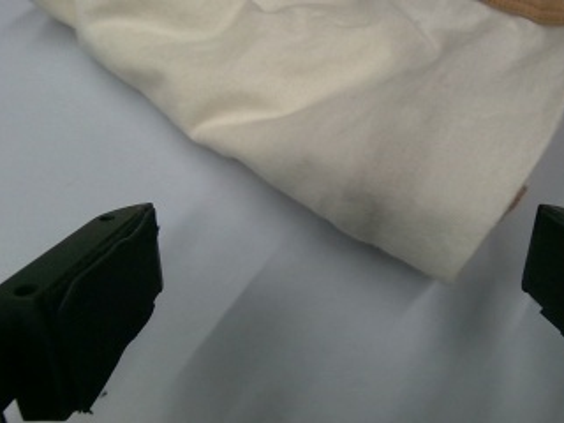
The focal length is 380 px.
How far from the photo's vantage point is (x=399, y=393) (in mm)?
101

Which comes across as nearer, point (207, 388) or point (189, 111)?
point (207, 388)

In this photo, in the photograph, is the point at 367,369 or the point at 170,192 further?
the point at 170,192

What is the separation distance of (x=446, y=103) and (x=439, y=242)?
39mm

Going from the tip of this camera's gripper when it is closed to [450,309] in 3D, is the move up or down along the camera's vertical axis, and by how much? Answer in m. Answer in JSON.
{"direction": "down", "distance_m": 0.021}

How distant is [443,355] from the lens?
103 mm

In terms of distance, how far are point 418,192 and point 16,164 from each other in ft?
0.489

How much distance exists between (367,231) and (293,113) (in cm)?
4.7

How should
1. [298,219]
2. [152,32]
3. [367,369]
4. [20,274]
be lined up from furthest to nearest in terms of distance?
[152,32] > [298,219] > [367,369] > [20,274]

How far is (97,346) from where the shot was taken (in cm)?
6.9

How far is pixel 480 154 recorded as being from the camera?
9.1 cm

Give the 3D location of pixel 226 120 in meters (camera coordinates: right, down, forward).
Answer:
(-0.018, -0.031, 0.131)

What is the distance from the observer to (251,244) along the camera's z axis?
4.98 inches

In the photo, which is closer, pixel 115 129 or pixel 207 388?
pixel 207 388

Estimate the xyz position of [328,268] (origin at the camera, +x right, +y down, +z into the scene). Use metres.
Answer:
(0.015, 0.018, 0.119)

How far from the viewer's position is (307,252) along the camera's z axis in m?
0.122

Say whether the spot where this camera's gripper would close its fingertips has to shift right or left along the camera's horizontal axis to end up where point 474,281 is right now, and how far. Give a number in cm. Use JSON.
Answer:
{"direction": "right", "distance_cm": 3.9}

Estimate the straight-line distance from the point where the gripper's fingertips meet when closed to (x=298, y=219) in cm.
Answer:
2.2

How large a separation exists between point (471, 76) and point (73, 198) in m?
0.139

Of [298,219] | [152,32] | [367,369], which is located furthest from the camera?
[152,32]

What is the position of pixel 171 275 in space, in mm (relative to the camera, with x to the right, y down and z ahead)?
(-35, 21, 126)

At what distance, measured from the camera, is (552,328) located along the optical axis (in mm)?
101

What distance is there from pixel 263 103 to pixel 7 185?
0.101 meters

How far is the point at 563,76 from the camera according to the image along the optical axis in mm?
97

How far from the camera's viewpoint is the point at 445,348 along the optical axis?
0.340 ft

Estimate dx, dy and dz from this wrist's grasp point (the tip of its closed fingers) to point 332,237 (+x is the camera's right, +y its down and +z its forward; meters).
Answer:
(-0.003, 0.001, 0.011)

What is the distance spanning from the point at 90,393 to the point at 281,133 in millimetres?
81
